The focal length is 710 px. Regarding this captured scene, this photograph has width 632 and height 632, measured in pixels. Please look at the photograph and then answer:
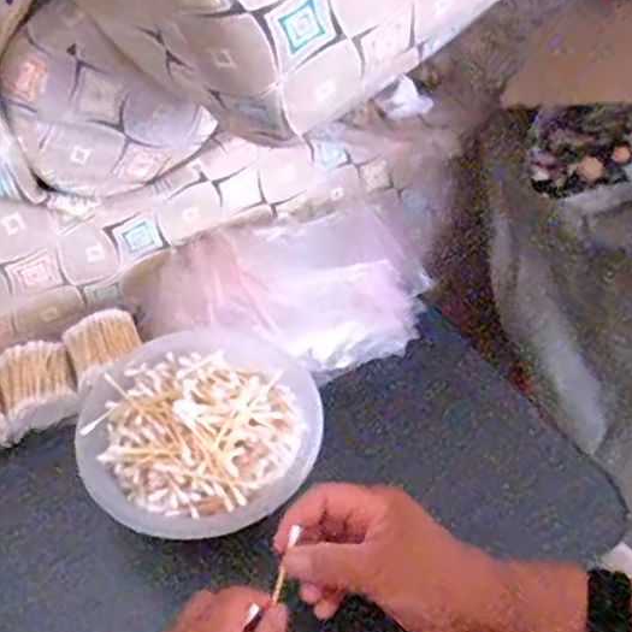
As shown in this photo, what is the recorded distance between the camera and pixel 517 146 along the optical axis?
75.6 centimetres

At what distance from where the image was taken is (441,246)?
0.81m

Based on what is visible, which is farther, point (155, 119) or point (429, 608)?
point (155, 119)

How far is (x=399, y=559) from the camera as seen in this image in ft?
1.40

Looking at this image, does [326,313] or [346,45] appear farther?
[326,313]

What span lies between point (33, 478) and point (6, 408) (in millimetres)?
107

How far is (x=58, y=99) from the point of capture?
1.646 feet

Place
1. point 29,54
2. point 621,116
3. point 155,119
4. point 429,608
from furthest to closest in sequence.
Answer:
point 621,116 > point 155,119 > point 29,54 > point 429,608

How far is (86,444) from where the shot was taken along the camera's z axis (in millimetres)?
484

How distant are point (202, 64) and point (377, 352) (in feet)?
0.96

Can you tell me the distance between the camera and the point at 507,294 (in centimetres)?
77.5

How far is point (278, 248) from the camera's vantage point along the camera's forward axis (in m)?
0.64

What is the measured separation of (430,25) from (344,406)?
12.00 inches

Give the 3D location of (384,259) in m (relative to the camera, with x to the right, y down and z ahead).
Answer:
(0.063, -0.052, 0.652)

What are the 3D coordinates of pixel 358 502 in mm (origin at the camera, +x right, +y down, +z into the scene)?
(25, 113, 436)

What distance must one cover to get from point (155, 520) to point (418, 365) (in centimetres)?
26.7

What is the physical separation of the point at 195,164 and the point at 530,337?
40.7cm

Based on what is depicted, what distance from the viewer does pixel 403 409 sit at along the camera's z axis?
1.994 feet

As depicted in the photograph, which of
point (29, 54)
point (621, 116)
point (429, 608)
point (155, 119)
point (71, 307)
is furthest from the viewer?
point (621, 116)

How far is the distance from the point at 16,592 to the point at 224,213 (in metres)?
0.38

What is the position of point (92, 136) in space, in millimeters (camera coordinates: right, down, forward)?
(-173, -138, 536)

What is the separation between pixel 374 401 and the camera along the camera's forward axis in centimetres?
60.7

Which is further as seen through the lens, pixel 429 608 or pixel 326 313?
pixel 326 313
